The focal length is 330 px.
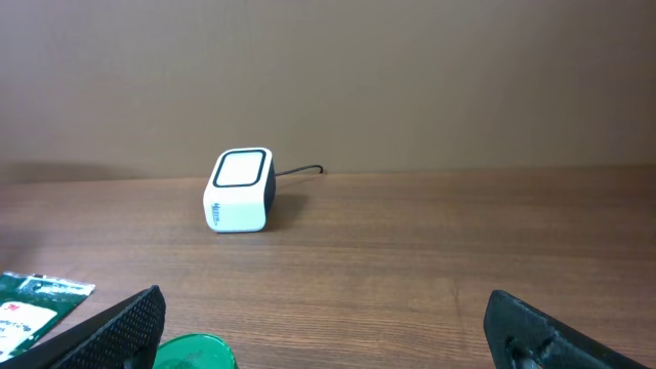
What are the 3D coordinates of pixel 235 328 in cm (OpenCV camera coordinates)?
(-8.8, 14.3, 32.6)

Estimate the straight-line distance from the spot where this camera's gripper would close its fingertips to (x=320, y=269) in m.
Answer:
0.31

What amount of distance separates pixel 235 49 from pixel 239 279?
0.39m

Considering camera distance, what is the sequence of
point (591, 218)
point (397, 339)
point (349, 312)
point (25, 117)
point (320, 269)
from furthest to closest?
point (25, 117)
point (591, 218)
point (320, 269)
point (349, 312)
point (397, 339)

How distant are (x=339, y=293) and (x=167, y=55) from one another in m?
0.52

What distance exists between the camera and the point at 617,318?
297mm

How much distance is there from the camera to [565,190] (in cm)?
50.5

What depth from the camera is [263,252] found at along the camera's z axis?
0.44 m

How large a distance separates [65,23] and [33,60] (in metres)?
0.12

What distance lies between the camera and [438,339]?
0.963 feet

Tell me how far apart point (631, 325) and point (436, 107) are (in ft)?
1.26

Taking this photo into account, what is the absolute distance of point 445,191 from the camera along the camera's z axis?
53.7 cm

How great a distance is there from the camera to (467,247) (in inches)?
16.00

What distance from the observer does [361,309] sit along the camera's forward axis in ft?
1.10

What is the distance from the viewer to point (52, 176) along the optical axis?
0.76m

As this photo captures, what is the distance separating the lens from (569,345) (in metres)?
0.06

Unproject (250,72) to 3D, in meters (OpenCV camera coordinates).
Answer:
(-0.131, -0.197, 0.587)

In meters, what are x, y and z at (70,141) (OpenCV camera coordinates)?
(-0.547, -0.090, 0.708)

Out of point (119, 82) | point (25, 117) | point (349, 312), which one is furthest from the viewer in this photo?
point (25, 117)

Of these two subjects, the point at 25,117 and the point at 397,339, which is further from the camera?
the point at 25,117

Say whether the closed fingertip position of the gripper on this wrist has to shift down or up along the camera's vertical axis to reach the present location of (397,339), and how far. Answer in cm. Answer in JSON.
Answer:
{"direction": "down", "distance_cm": 10.6}

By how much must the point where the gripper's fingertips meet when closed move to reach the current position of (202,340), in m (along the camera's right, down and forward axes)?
(-0.080, 0.068, 0.121)

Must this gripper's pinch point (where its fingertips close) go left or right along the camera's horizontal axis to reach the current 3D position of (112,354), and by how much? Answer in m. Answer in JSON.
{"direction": "left", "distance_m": 0.047}

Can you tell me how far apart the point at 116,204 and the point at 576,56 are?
2.668 ft

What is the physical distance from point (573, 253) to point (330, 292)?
11.11 inches

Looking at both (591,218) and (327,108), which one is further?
(327,108)

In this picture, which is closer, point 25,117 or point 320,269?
point 320,269
